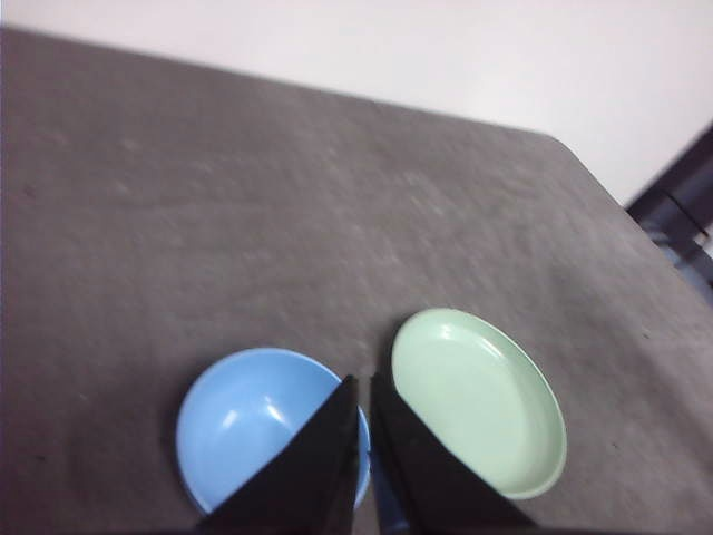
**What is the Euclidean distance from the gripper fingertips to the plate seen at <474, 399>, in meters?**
0.419 m

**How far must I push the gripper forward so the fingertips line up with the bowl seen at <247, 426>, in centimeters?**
21.6 cm

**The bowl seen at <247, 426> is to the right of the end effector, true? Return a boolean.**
False

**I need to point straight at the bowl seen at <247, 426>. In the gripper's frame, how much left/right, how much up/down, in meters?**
Left 0.091 m, down 0.179 m

